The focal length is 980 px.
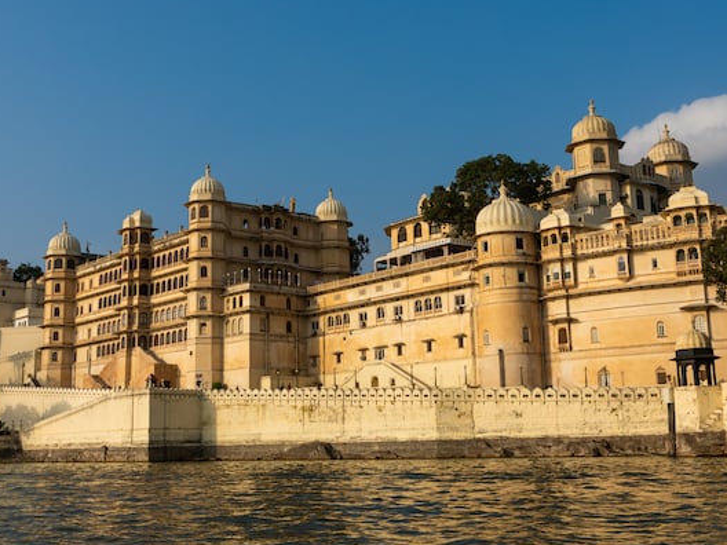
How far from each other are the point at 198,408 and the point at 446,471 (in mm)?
22142

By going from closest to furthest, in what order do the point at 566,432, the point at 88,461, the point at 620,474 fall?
the point at 620,474
the point at 566,432
the point at 88,461

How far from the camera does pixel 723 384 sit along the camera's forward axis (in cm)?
4903

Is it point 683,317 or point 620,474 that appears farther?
point 683,317

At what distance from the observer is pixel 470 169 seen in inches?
3059

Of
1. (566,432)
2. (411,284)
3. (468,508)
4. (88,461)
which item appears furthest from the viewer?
(411,284)

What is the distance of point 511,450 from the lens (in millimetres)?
52380

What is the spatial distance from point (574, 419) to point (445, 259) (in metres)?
21.2

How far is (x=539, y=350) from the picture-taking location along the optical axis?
6361 centimetres

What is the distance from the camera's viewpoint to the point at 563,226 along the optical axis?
64.2 metres

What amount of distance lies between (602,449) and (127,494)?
82.1ft

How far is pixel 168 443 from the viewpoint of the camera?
59.8 metres

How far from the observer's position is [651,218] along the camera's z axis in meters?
64.5

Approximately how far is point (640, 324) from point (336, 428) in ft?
65.2

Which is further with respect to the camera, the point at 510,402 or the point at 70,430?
the point at 70,430

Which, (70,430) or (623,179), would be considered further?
(623,179)

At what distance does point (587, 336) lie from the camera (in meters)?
62.5

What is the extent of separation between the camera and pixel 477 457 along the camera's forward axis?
52658 millimetres

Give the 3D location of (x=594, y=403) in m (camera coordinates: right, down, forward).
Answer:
(12.06, 6.88, 51.35)

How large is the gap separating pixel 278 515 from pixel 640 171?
186 ft

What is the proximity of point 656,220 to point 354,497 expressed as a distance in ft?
120

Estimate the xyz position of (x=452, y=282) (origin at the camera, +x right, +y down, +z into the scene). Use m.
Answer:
(6.26, 0.73, 69.03)

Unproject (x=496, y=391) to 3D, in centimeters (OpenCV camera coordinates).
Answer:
(727, 652, 5363)
